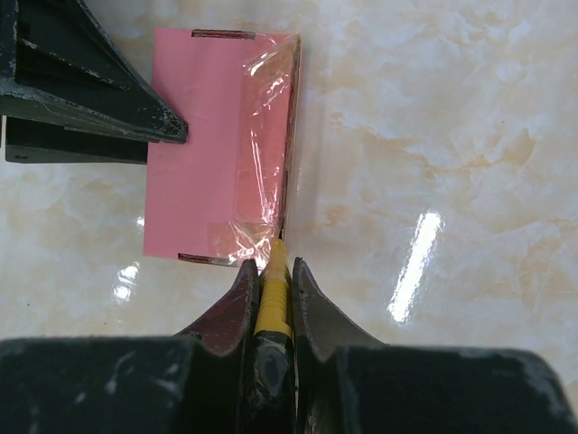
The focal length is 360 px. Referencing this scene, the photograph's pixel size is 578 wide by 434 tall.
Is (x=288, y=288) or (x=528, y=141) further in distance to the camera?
(x=528, y=141)

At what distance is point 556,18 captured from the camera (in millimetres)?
194

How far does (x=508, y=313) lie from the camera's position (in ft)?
0.70

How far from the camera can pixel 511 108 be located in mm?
201

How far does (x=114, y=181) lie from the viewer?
230 millimetres

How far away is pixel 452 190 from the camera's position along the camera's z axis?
210 mm

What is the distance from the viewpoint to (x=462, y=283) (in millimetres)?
215

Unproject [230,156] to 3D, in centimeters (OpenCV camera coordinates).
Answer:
(-3.2, -3.5, 19.4)

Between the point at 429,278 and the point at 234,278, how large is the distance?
122 millimetres

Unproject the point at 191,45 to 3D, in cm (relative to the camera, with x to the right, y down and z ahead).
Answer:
(-5.3, -9.4, 18.9)

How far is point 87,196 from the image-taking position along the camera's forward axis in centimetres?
23.2

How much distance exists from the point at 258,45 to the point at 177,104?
54 millimetres

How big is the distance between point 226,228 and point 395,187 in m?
0.10

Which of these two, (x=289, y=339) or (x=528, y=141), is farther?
(x=528, y=141)

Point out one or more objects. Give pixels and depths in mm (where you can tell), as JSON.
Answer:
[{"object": "yellow utility knife", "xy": [273, 303], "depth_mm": 106}, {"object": "clear tape", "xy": [260, 136]}]

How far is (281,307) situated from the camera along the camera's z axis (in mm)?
104

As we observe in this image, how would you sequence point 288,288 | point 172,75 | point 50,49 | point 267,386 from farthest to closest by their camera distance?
point 172,75 → point 50,49 → point 288,288 → point 267,386

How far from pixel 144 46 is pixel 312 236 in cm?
15.8
